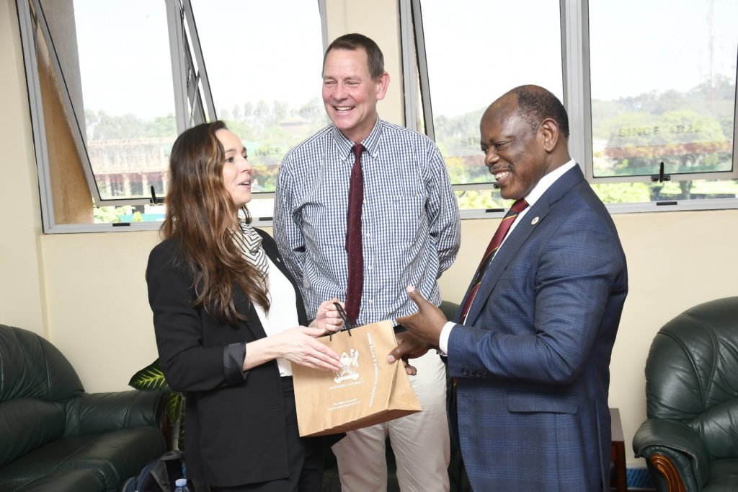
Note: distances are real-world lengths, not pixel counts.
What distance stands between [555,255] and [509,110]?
15.2 inches

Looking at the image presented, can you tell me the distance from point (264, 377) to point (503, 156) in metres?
0.84

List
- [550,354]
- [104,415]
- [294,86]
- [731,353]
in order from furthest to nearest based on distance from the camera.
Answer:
[294,86] → [104,415] → [731,353] → [550,354]

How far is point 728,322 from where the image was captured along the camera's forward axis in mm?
3557

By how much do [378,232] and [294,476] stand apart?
92 centimetres

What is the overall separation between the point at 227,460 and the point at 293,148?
127 centimetres

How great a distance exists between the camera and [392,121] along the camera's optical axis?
4117 millimetres

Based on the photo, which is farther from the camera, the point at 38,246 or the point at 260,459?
the point at 38,246

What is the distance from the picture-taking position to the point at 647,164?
170 inches

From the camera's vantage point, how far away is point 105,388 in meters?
4.65

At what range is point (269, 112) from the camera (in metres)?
4.89

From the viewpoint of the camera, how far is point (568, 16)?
418 cm

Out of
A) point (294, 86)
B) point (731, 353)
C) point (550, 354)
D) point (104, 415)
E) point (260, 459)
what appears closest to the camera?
point (550, 354)

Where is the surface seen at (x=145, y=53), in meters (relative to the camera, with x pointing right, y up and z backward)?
(-1.55, 1.34, -4.97)

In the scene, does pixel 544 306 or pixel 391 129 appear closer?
pixel 544 306

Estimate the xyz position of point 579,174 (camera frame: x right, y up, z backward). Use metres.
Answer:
(0.50, 0.17, -1.72)

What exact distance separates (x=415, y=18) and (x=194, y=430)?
128 inches

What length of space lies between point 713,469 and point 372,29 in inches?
113

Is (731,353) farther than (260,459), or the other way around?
(731,353)

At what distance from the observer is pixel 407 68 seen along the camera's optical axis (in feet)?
13.9

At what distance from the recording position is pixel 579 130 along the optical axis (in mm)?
4203

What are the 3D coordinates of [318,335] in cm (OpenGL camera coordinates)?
(-13, -23, -189)

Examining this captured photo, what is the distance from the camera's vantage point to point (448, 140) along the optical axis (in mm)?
4656
